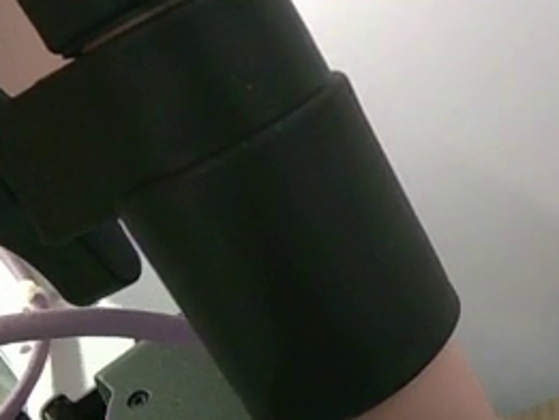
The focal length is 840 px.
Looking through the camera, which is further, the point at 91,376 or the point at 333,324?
the point at 91,376

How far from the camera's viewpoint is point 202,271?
0.081m

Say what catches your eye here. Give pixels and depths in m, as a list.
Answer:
- black collar (283, 266): 0.079 m

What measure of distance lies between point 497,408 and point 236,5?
85.2 cm

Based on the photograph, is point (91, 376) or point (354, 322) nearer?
point (354, 322)

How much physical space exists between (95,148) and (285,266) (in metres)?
0.021

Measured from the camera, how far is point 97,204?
0.276 ft

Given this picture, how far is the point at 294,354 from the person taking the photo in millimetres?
81

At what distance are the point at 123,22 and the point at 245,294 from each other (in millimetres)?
27

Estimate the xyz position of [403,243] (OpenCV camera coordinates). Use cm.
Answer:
(1.2, 0.3, 8.3)

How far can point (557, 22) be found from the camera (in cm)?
69.6

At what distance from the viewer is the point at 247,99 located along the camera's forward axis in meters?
0.076

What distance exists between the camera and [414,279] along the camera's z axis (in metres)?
0.083

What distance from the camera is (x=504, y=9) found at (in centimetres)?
70.7

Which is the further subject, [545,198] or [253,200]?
[545,198]

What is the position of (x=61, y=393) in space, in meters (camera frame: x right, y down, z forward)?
(-0.086, 0.074, 0.363)

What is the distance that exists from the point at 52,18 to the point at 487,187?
2.397 ft

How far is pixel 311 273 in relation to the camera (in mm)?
79
